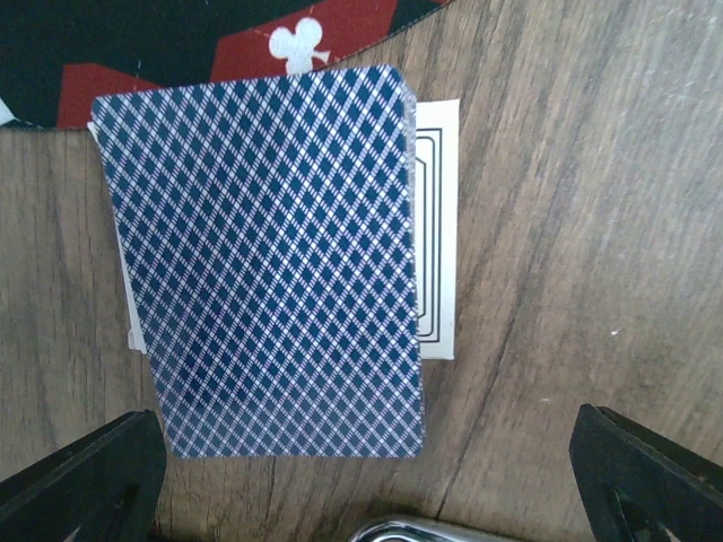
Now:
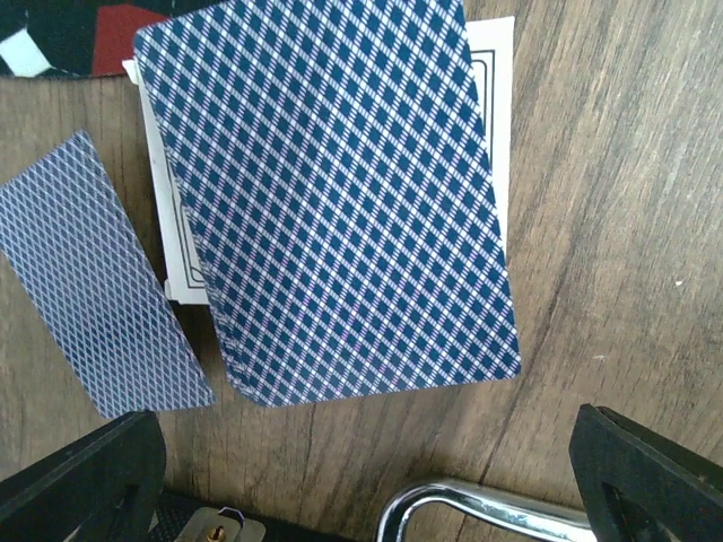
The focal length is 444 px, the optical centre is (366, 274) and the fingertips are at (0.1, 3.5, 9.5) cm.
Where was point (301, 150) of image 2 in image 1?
[248, 216]
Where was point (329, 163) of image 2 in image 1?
[274, 231]
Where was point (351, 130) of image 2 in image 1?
[299, 205]
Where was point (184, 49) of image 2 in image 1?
[140, 120]
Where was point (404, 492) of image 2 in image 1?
[364, 530]
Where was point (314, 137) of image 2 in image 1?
[263, 205]
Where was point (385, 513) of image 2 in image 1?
out of view
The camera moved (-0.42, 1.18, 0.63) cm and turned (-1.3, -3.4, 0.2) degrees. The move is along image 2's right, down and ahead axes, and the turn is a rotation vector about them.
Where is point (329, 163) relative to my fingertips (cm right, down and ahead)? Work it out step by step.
Match in image 1: (274, 231)
Lens distortion: small
Without the rotation = (274, 231) rotated by (1.3, 3.4, -0.2) degrees = (301, 222)
Shift in y = 222 - 163 = 59 px
Pixels from centre = 222 - 274 = -52 px
Depth = (focal length * move down - pixels from centre * move ahead) / shift = (444 * 1.18 - (-52) * 0.63) / 59 = (523.92 - (-32.76)) / 59 = 556.68 / 59 = 9.4 cm
Right of the camera = (x - centre x) * depth / focal length = (329 - 366) * 9.4 / 444 = -0.8 cm
Down from the camera = (y - centre y) * depth / focal length = (163 - 274) * 9.4 / 444 = -2.4 cm
Offset = (right, down, depth) - fingertips = (-0.8, -2.4, 9.4) - (0.1, 3.5, 9.5) = (-0.9, -5.9, -0.1) cm
Between the fingers? no
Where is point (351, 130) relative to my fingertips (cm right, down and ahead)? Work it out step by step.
Match in image 1: (299, 205)
Lens distortion: small
Without the rotation = (299, 205) rotated by (1.3, 3.4, -0.2) degrees = (325, 195)
Shift in y = 195 - 130 = 65 px
Pixels from centre = 195 - 274 = -79 px
Depth = (focal length * move down - pixels from centre * move ahead) / shift = (444 * 1.18 - (-79) * 0.63) / 65 = (523.92 - (-49.77)) / 65 = 573.69 / 65 = 8.8 cm
Right of the camera = (x - centre x) * depth / focal length = (351 - 366) * 8.8 / 444 = -0.3 cm
Down from the camera = (y - centre y) * depth / focal length = (130 - 274) * 8.8 / 444 = -2.9 cm
Offset = (right, down, depth) - fingertips = (-0.3, -2.9, 8.8) - (0.1, 3.5, 9.5) = (-0.4, -6.4, -0.7) cm
Between the fingers? no
